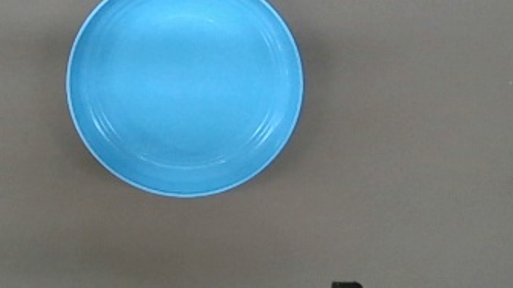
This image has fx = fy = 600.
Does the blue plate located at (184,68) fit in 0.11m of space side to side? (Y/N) N
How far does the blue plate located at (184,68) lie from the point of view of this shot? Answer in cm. 51.1cm, roughly.
